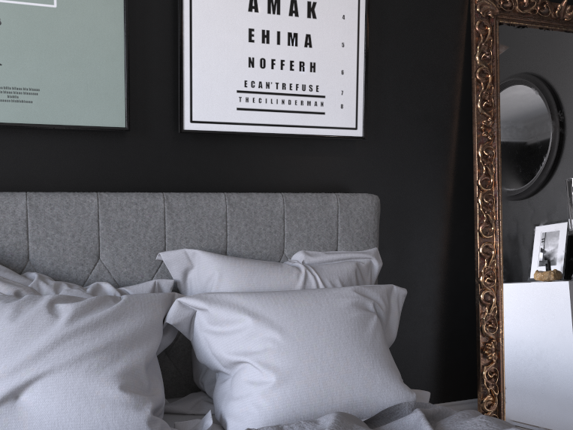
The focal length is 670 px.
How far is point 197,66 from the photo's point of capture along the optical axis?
2.50m

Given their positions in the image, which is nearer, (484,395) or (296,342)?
(296,342)

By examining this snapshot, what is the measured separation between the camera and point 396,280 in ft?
9.65

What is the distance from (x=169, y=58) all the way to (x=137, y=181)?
475mm

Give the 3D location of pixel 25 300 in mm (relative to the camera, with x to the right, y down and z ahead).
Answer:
(-733, 240, 1850)

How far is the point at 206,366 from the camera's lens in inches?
81.8

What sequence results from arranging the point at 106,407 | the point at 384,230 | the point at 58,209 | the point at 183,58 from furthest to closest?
the point at 384,230, the point at 183,58, the point at 58,209, the point at 106,407

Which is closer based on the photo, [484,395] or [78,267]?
[78,267]

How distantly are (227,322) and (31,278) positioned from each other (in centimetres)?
65

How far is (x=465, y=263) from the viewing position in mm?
3080

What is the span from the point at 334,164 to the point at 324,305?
2.84 feet

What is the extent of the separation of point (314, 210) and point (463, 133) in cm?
89

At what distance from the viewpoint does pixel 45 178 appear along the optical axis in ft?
7.75

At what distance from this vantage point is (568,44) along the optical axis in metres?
3.19

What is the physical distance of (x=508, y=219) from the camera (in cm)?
302

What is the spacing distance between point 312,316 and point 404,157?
1134 mm

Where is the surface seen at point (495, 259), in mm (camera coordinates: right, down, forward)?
(923, 199, 2957)

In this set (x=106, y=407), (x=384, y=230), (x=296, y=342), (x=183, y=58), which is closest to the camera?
(x=106, y=407)

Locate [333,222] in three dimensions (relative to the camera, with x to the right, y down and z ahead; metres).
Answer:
(0.18, 0.03, 2.62)

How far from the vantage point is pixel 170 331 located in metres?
2.10

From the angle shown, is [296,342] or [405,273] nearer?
[296,342]

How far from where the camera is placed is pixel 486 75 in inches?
118

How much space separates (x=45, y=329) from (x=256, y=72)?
130 cm
